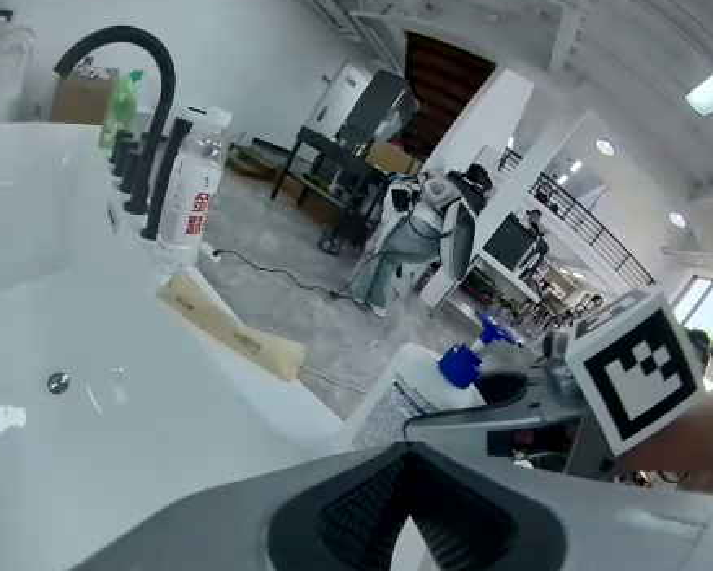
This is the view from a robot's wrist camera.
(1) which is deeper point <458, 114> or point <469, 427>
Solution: point <458, 114>
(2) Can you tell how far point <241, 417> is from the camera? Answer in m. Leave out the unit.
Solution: 0.24
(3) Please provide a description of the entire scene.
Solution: The photograph shows a white basin with a black curved faucet, with several bottles and a beige packet placed along its rim. A gripper with dark jaws occupies the bottom of the view, and a cube bearing a black-and-white marker appears at the right. Behind them is a bright room with a grey floor, tables, assorted equipment and a railing.
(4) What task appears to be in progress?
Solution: Handling items beside a basin
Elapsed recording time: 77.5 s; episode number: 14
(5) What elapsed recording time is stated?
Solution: 77.5 s
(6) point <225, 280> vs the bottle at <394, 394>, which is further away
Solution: point <225, 280>
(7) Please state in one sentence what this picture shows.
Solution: The picture shows a gripper's view of a white basin with a black faucet and bottles around it, set in a spacious room with a grey floor.
